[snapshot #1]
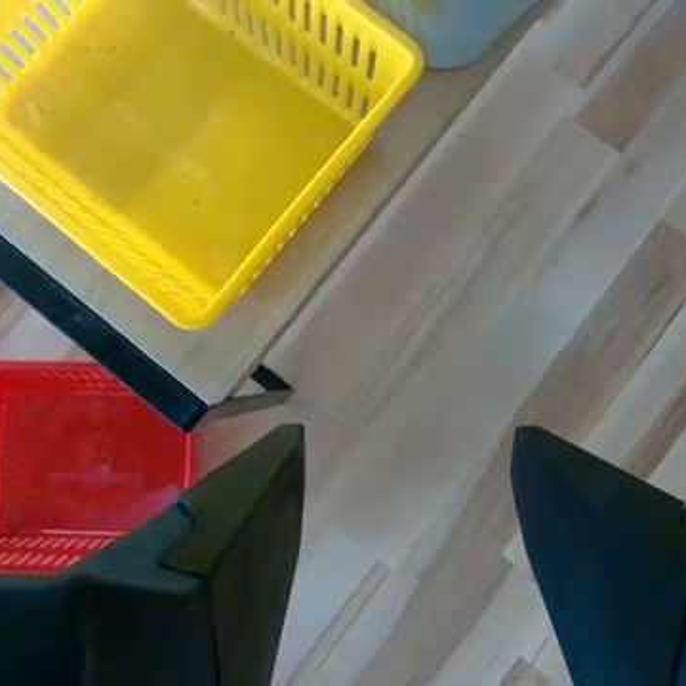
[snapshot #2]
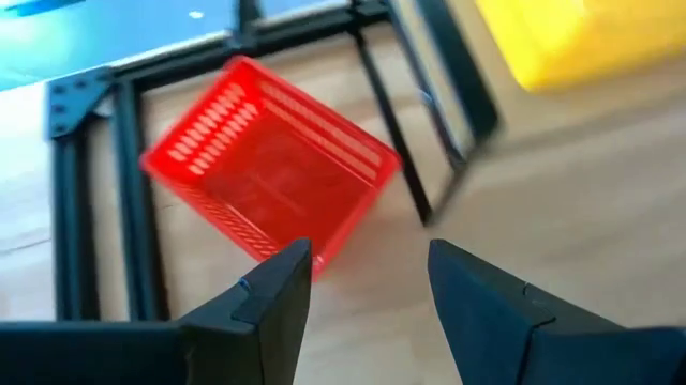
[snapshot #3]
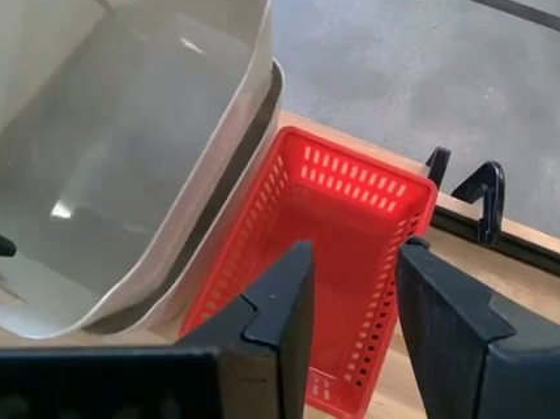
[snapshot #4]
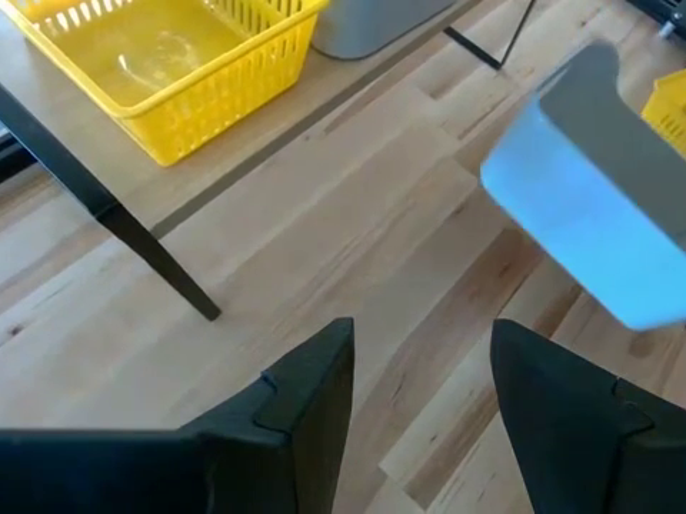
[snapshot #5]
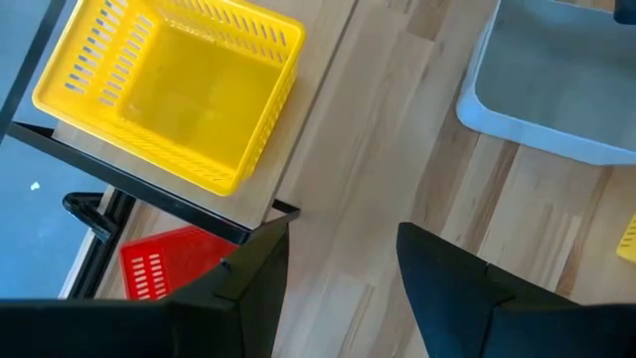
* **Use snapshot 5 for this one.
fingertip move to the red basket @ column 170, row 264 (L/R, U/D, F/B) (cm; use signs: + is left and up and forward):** 20, -18, 24
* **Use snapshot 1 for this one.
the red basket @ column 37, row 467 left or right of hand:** left
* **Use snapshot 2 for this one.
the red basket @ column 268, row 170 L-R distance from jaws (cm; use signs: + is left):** 8
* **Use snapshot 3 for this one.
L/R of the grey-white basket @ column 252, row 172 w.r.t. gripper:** left
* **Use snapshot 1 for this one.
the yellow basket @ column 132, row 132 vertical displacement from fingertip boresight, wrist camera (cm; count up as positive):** 5
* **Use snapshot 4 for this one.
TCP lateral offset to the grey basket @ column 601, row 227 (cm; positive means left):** -13
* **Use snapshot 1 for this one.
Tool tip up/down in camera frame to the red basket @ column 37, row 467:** down
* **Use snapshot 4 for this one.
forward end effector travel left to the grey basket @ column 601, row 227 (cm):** 20
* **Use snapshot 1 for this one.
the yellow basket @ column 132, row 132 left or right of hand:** left
